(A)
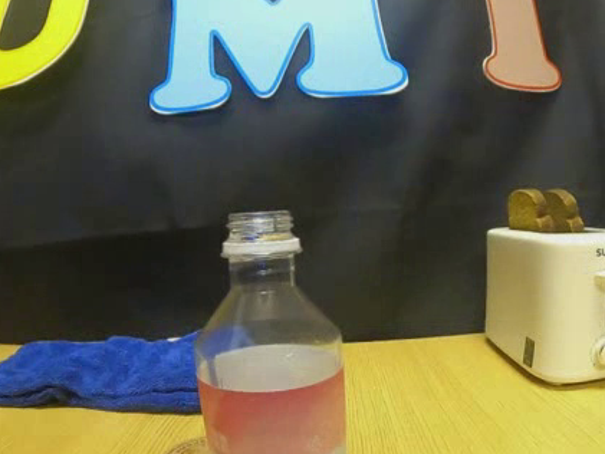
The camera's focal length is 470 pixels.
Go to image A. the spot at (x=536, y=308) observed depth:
36.9 cm
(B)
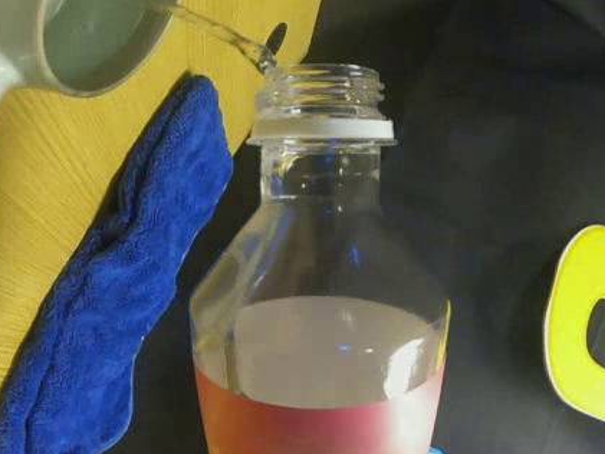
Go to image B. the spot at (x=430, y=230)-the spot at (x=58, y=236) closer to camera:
The spot at (x=58, y=236)
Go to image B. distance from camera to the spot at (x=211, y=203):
39.4 cm
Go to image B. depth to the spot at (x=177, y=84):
29.6 cm
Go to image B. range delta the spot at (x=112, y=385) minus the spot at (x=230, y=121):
-11.7 cm
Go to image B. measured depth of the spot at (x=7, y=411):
21.2 cm
